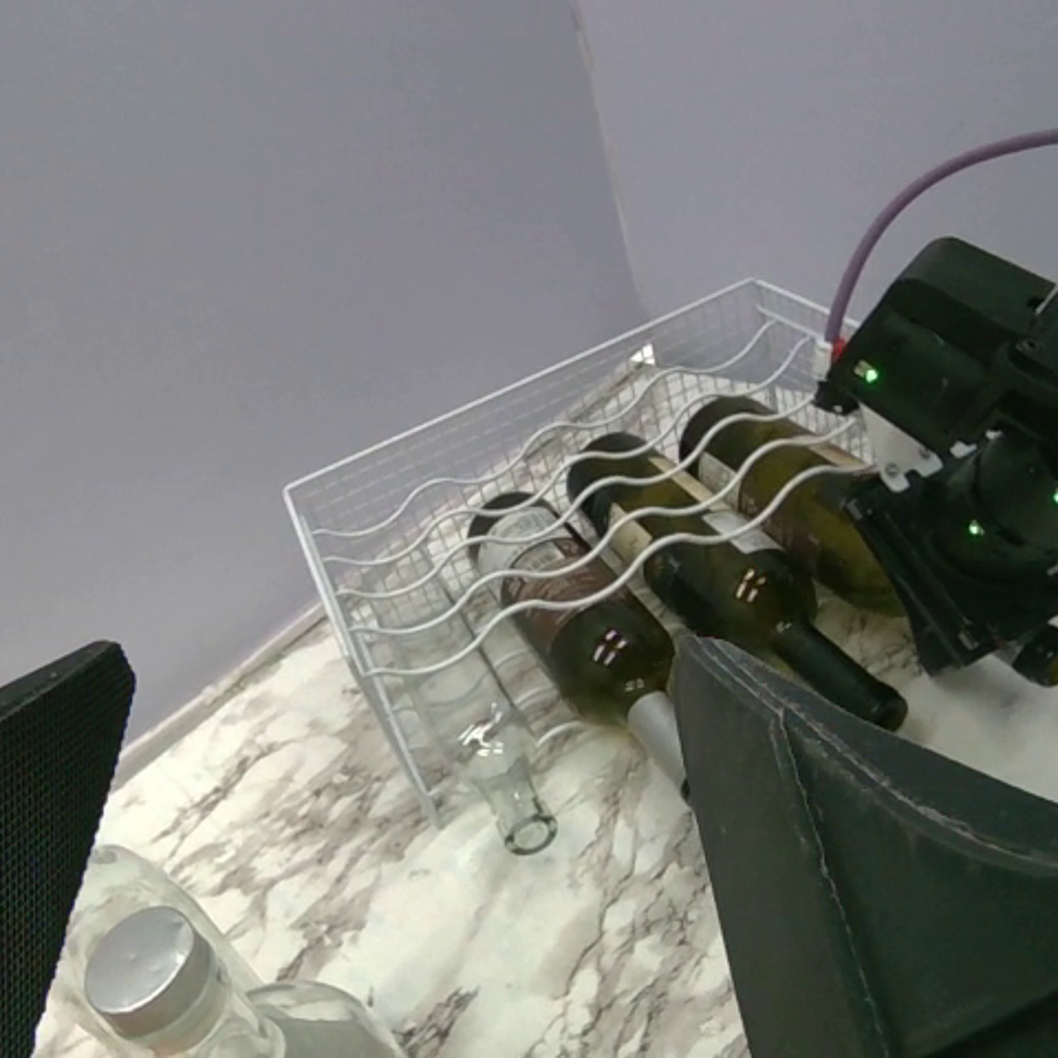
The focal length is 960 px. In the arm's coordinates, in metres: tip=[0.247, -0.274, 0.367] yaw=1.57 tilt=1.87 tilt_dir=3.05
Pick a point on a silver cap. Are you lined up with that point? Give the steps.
Silver cap: at (153, 959)
Going straight down, the gripper lands: below the image
Gap right in the image ≈ -0.114 m
Gap up in the image ≈ 0.046 m
Image right, in the arm's axes = (cos(yaw), sin(yaw)) = (cos(1.57), sin(1.57)) = (0.001, 1.000)
Image up, in the arm's axes = (-sin(yaw), cos(yaw)) = (-1.000, 0.001)
Move = gap right × image right + gap up × image up = -0.114 × (0.001, 1.000) + 0.046 × (-1.000, 0.001) = (-0.046, -0.114) m
Target = tip + move = (0.247, -0.274) + (-0.046, -0.114) = (0.201, -0.388) m
Distance to move = √((-0.046)² + (-0.114)²) = 0.123 m
Lined up (within 0.02 m)? 0.123 ≥ 0.02, so no
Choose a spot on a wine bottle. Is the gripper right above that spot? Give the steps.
Wine bottle: at (602, 644)
Going straight down, the gripper lands: below the image
Gap right in the image ≈ 0.021 m
Gap up in the image ≈ 0.317 m
Image right, in the arm's axes = (cos(yaw), sin(yaw)) = (cos(1.57), sin(1.57)) = (0.001, 1.000)
Image up, in the arm's axes = (-sin(yaw), cos(yaw)) = (-1.000, 0.001)
Move = gap right × image right + gap up × image up = 0.021 × (0.001, 1.000) + 0.317 × (-1.000, 0.001) = (-0.317, 0.021) m
Target = tip + move = (0.247, -0.274) + (-0.317, 0.021) = (-0.070, -0.253) m
Distance to move = √((-0.317)² + 0.021²) = 0.318 m
Lined up (within 0.02 m)? 0.318 ≥ 0.02, so no
